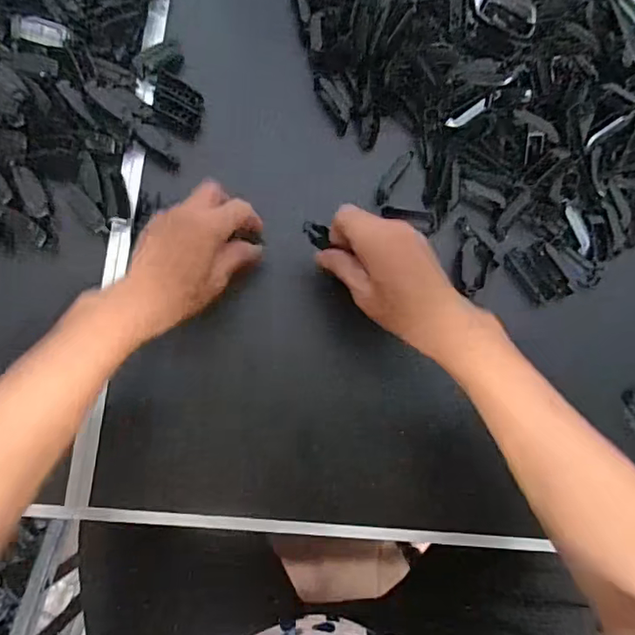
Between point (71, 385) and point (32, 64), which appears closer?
point (71, 385)

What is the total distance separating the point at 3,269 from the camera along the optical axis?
0.445 meters

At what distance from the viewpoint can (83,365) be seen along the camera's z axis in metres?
0.322

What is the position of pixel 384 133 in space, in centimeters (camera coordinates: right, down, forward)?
(6.2, -17.2, 50.0)

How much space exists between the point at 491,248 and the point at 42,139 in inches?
15.84

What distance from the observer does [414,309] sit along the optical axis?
1.204 ft

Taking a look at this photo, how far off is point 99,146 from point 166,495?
0.307 meters

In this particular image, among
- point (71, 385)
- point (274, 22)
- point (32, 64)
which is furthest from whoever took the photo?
point (274, 22)

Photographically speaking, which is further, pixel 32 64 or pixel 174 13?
pixel 174 13

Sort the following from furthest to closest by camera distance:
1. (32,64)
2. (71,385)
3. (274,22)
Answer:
(274,22)
(32,64)
(71,385)

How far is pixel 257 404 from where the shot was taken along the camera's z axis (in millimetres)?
504

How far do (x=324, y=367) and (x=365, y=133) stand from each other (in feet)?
0.740

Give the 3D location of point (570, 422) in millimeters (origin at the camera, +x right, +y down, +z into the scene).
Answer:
(156, 65, 328)

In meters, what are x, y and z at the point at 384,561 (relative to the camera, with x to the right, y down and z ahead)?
(0.118, 0.430, 0.941)

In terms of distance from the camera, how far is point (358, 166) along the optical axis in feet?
1.651

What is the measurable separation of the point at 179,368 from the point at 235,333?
0.197ft

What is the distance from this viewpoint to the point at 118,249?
46.1 cm

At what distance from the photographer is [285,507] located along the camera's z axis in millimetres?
492

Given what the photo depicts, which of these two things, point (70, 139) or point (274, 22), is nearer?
point (70, 139)

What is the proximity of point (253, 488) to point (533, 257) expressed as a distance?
33.4 cm

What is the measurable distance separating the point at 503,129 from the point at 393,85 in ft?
0.355

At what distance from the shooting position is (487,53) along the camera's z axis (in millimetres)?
480

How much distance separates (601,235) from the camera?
49.3 cm
